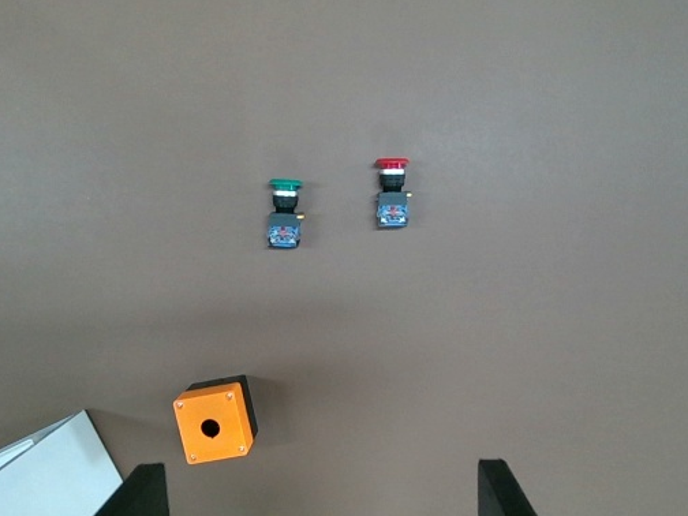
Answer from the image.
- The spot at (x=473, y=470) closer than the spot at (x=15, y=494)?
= No.
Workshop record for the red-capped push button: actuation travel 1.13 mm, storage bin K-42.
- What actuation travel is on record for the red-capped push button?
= The recorded actuation travel is 1.13 mm.
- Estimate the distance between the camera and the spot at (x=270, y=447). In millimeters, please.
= 666
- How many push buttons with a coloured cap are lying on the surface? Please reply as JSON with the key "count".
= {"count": 2}
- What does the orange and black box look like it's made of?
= It looks like it's made of plastic.
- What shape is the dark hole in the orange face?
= Round, like a circle
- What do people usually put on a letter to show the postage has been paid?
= A postage stamp
